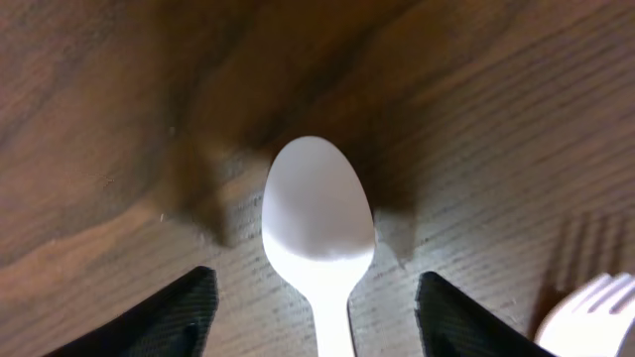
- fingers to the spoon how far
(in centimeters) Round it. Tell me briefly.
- Straight-line range from the fingertips to the spoon: 2cm.
